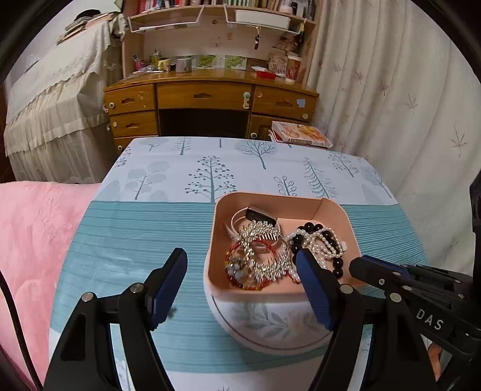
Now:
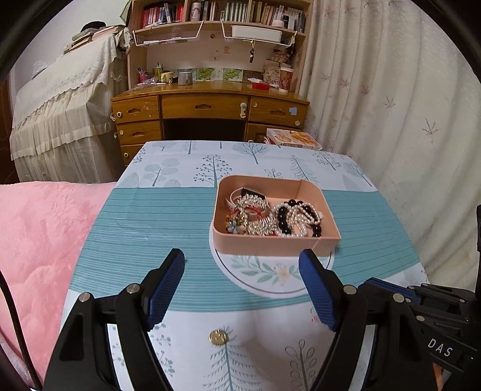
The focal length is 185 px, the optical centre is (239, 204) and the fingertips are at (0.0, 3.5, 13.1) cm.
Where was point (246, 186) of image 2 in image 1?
[252, 206]
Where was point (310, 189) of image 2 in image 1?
[331, 209]
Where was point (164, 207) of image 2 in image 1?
[148, 231]
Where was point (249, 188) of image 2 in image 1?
[256, 208]
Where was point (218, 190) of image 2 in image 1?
[216, 211]
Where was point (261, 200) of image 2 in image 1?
[272, 227]
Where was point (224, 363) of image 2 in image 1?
out of view
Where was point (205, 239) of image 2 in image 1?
[198, 281]
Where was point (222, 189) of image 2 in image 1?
[221, 210]
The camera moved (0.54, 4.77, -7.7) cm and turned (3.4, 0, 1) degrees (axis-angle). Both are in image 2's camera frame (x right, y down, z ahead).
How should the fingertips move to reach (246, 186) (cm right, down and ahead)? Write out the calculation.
Match in image 1: (252, 206)
Lens distortion: small
Without the rotation = (252, 206) rotated by (-3.4, 0, -1) degrees = (252, 217)
Disparity in y = 217 - 186 = 31 px
Pixels from centre = 217 - 204 = 13 px
Depth = (focal length * move down - pixels from centre * move ahead) / disparity = (185 * 4.77 - 13 * (-7.7)) / 31 = (882.45 - (-100.1)) / 31 = 982.55 / 31 = 31.7 cm
Right of the camera: about 1.2 cm
Down from the camera: about -2.9 cm
From the fingertips = (right, down, depth) - fingertips = (1.2, -2.9, 31.7) - (0.0, 3.5, 13.1) = (1.2, -6.4, 18.6) cm
Between the fingers? no
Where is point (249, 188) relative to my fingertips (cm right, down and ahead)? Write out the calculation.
Match in image 1: (256, 208)
Lens distortion: small
Without the rotation = (256, 208) rotated by (-3.4, 0, -1) degrees = (256, 219)
Disparity in y = 219 - 188 = 31 px
Pixels from centre = 219 - 204 = 15 px
Depth = (focal length * move down - pixels from centre * move ahead) / disparity = (185 * 4.77 - 15 * (-7.7)) / 31 = (882.45 - (-115.5)) / 31 = 997.95 / 31 = 32.2 cm
Right of the camera = (x - centre x) * depth / focal length = (249 - 239) * 32.2 / 185 = 1.7 cm
Down from the camera = (y - centre y) * depth / focal length = (188 - 204) * 32.2 / 185 = -2.8 cm
From the fingertips = (right, down, depth) - fingertips = (1.7, -2.8, 32.2) - (0.0, 3.5, 13.1) = (1.7, -6.3, 19.1) cm
Between the fingers? no
